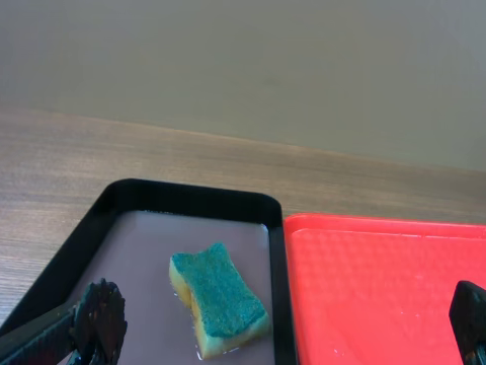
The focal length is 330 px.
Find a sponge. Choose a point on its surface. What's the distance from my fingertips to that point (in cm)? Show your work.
Where the fingertips would meet: pixel (286, 300), depth: about 9.5 cm
Sponge: pixel (214, 293), depth: about 25.9 cm
Forward = object depth - fingertip depth = 25.9 - 9.5 = 16.4 cm
Right of the fingertips: about -5.9 cm
Down from the fingertips: about 5.3 cm
Distance = sqrt(forward^2 + right^2 + down^2) = sqrt(16.4^2 + (-5.9)^2 + 5.3^2) = 18.2 cm
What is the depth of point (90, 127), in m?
0.527
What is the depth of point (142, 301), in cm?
27.0
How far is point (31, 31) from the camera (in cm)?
48.9
